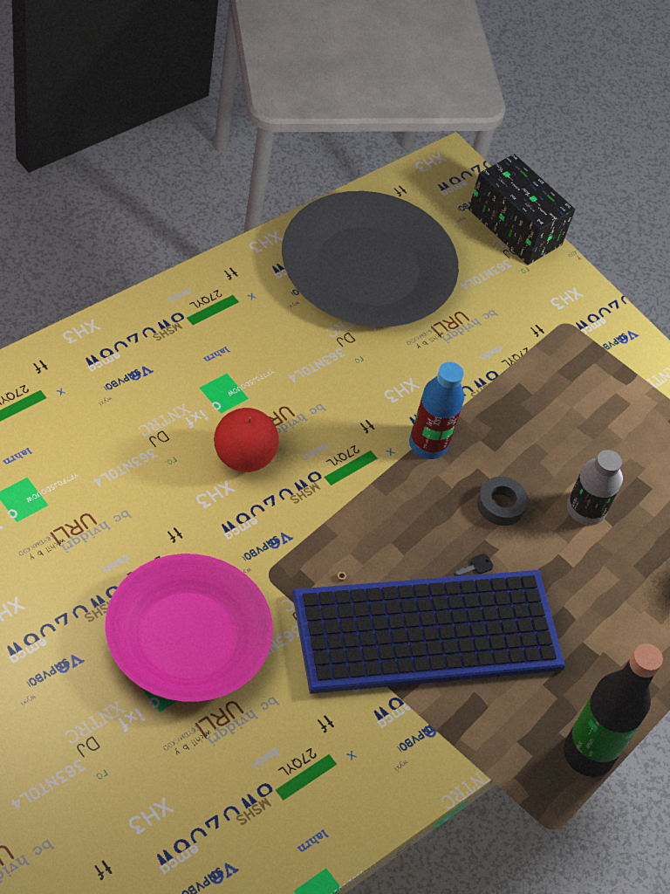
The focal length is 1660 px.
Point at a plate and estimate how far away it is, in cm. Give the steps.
Position in the image: (370, 258)
Opposite edges: (283, 238), (456, 279)
Span in the image = √((456 - 283)² + (279 - 238)²) = 178 px
Real span ≈ 23.9 cm
Depth = focal length · real span / span in the image = 1660 · 23.9 / 178 = 222.9 cm
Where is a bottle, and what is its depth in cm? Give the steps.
Position in the image: (438, 412)
Opposite edges: (420, 404), (458, 416)
Span in the image = √((458 - 420)² + (416 - 404)²) = 40 px
Real span ≈ 4.9 cm
Depth = focal length · real span / span in the image = 1660 · 4.9 / 40 = 203.4 cm
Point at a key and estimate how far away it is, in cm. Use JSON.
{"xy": [477, 565], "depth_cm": 200.0}
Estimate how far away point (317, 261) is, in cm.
224.0
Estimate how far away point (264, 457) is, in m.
1.995
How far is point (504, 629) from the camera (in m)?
1.938
